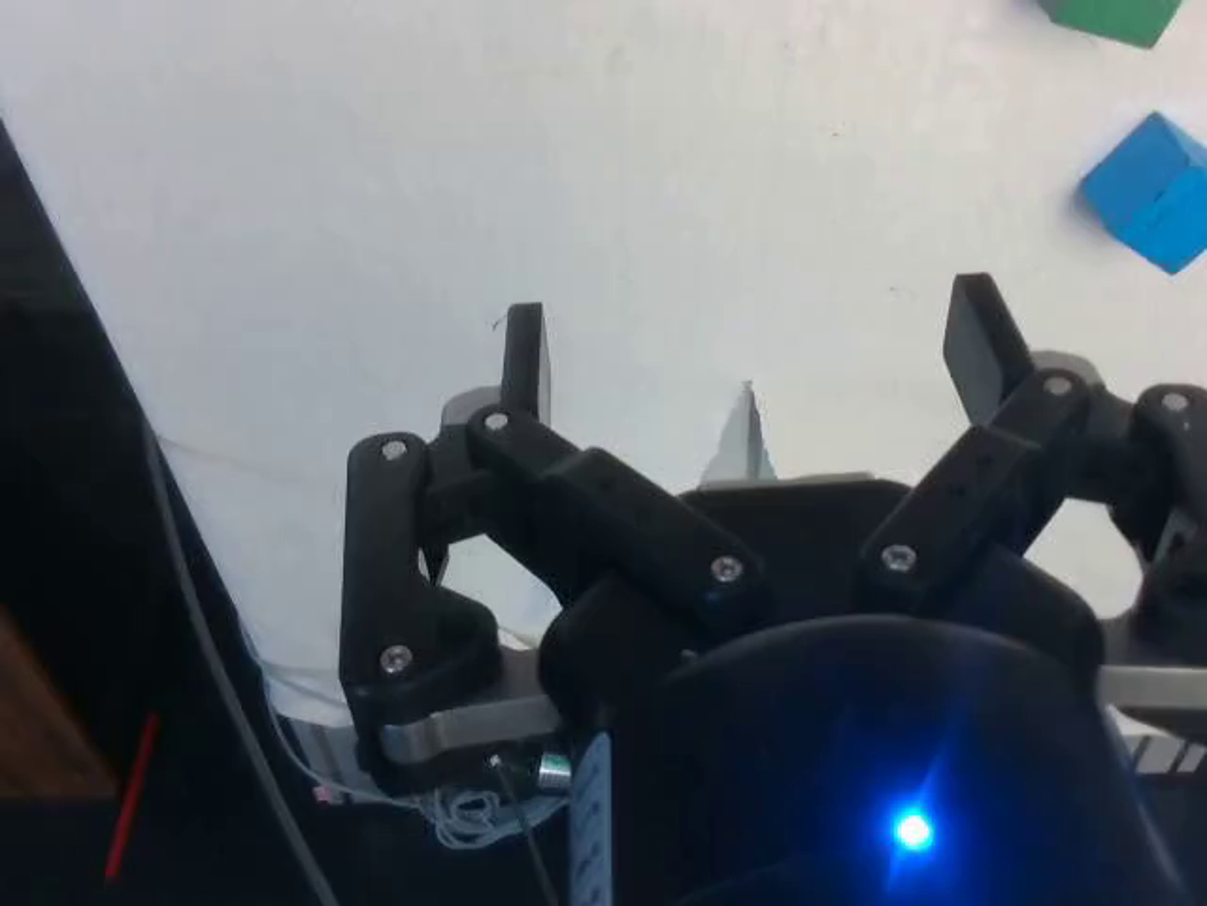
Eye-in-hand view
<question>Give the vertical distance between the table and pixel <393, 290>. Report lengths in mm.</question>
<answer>0</answer>
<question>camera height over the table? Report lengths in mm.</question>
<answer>521</answer>
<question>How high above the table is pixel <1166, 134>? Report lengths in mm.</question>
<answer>18</answer>
